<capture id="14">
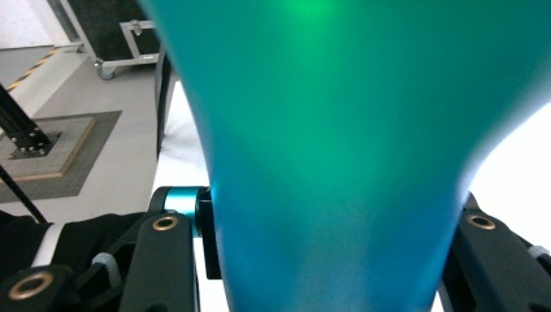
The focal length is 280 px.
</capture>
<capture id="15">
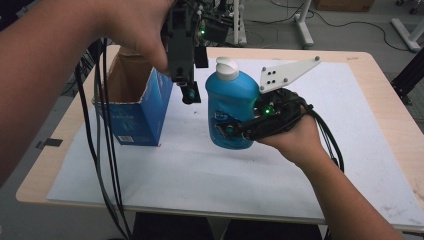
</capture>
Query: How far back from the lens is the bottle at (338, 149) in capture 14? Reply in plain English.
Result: The bottle at (338, 149) in capture 14 appears at a camera distance of 1.9 in.
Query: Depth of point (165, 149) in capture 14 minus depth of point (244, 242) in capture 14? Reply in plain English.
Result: Compared with point (244, 242) in capture 14, point (165, 149) in capture 14 is farther from the lens by 10.8 in.
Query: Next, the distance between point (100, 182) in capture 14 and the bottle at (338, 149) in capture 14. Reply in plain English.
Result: From point (100, 182) in capture 14 to the bottle at (338, 149) in capture 14 it is 53.6 in.
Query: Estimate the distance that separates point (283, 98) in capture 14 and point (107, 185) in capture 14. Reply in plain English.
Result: The actual distance between point (283, 98) in capture 14 and point (107, 185) in capture 14 is close to 52.4 in.
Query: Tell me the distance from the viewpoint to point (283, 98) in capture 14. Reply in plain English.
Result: Along the camera's viewing axis, point (283, 98) in capture 14 is 1.8 in out.
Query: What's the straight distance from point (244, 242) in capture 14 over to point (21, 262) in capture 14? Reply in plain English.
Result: Point (21, 262) in capture 14 lies at a distance from point (244, 242) in capture 14 of about 13.7 in.
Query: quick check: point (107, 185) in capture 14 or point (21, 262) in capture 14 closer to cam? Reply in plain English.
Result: Of the two, point (107, 185) in capture 14 and point (21, 262) in capture 14, the one nearest the camera is point (21, 262) in capture 14.
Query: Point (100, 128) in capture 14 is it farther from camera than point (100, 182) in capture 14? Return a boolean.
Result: true
